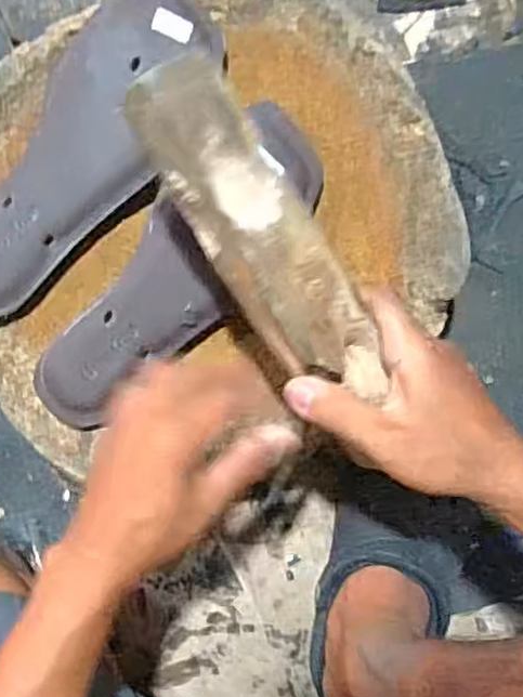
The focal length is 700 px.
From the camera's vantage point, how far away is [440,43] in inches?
23.00

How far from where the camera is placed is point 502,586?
575 mm

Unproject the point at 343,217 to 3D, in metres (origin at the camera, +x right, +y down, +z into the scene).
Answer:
(0.056, -0.089, 0.511)

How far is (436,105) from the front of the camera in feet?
1.927

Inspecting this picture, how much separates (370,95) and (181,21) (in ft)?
0.436

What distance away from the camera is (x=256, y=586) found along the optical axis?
0.571 metres

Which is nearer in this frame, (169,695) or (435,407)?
(435,407)

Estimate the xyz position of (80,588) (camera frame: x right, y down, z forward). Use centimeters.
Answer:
(-9.7, 12.8, 35.9)

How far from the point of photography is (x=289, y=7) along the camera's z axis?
50.5 centimetres

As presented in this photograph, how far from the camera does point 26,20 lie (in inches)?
22.99

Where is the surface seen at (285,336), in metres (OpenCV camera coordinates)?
(0.012, -0.006, 0.389)

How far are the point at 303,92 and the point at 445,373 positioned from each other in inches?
9.02

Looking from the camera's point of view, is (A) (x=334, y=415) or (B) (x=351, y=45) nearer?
(A) (x=334, y=415)

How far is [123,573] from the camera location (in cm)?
37.1

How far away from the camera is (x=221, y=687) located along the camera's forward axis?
1.850 feet

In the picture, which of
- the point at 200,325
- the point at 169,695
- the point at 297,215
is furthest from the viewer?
the point at 169,695

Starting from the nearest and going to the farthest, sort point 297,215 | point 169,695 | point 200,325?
point 297,215, point 200,325, point 169,695

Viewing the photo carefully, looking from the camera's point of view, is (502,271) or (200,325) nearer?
(200,325)

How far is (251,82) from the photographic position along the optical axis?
51.1 centimetres

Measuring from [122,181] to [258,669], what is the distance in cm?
40.0

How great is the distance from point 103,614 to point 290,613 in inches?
9.81

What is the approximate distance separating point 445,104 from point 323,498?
32.2 centimetres

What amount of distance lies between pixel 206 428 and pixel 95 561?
97 mm
